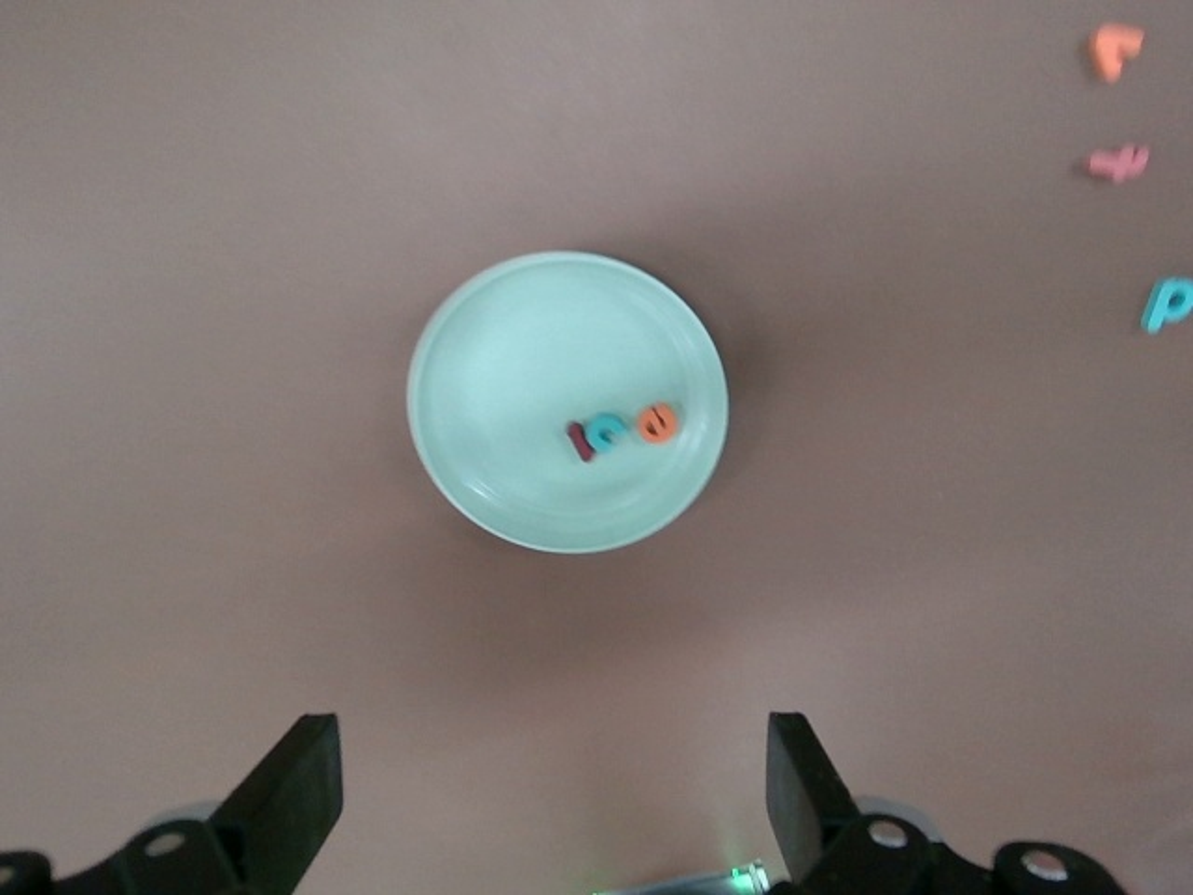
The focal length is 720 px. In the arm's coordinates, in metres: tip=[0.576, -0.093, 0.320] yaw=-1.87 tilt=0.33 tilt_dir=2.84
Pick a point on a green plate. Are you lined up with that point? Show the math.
Green plate: at (552, 340)
Going straight down, the gripper lands at: (584, 346)
Gap right in the image ≈ -0.019 m
Gap up in the image ≈ 0.006 m
Image right, in the arm's axes = (cos(yaw), sin(yaw)) = (cos(-1.87), sin(-1.87)) = (-0.295, -0.956)
Image up, in the arm's axes = (-sin(yaw), cos(yaw)) = (0.956, -0.295)
Move = gap right × image right + gap up × image up = -0.019 × (-0.295, -0.956) + 0.006 × (0.956, -0.295) = (0.011, 0.016) m
Goal = tip + move = (0.576, -0.093) + (0.011, 0.016) = (0.587, -0.077) m
Length of the move = √(0.011² + 0.016²) = 0.019 m
Lined up (within 0.02 m)? 0.019 < 0.02, so yes
